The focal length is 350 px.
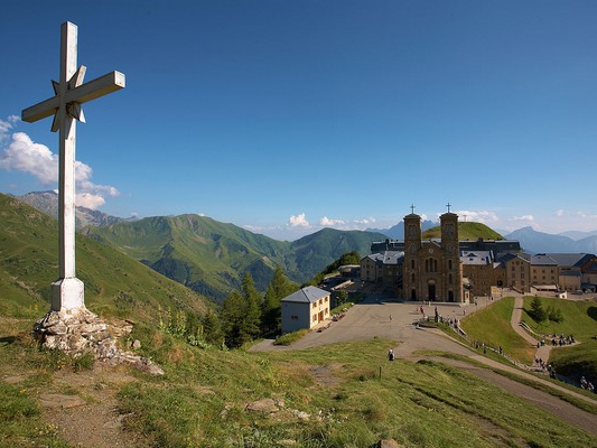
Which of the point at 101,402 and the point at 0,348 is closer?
the point at 101,402

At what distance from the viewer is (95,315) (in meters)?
11.4

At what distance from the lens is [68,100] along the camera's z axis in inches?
435

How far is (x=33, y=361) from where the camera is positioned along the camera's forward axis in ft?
30.1

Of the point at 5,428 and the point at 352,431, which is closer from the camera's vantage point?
the point at 5,428

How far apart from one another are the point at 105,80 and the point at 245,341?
49327 millimetres

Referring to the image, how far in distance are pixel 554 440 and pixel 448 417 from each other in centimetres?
412

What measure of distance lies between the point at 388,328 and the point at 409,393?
2803cm

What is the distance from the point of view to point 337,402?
1165 cm

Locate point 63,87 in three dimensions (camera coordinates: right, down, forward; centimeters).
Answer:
(-756, -437, 1127)

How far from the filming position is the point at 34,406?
6.82 meters

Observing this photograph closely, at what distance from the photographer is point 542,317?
59925 millimetres

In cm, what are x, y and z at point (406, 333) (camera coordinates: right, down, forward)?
(1244, 1264, 3954)

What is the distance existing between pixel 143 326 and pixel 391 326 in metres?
36.7

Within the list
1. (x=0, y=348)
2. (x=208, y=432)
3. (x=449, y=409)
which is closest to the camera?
(x=208, y=432)

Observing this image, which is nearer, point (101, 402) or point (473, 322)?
point (101, 402)

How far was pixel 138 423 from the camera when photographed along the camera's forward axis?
22.9ft

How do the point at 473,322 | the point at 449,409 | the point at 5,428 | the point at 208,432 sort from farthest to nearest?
the point at 473,322 → the point at 449,409 → the point at 208,432 → the point at 5,428

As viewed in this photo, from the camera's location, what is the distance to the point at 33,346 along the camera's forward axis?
32.0 feet

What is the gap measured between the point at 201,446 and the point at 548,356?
4932 cm

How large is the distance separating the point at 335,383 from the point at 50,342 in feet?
36.5

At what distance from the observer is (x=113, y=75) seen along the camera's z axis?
9832 millimetres

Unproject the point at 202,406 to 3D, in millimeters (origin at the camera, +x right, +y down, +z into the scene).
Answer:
(-2352, 4474, 8501)
